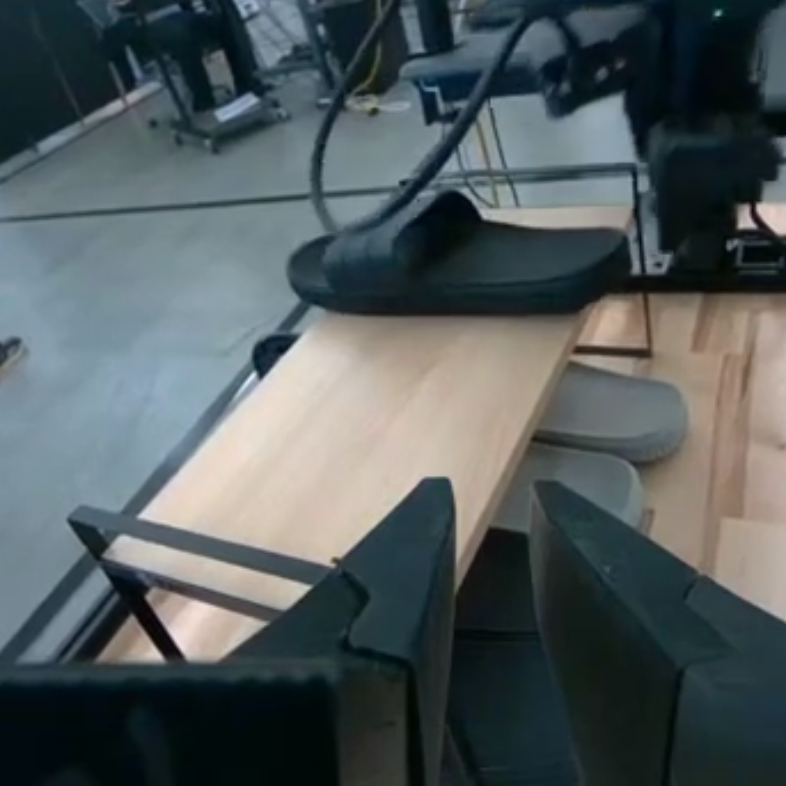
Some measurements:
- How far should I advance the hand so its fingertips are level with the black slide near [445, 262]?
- 419 mm
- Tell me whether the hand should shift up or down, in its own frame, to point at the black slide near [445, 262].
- down
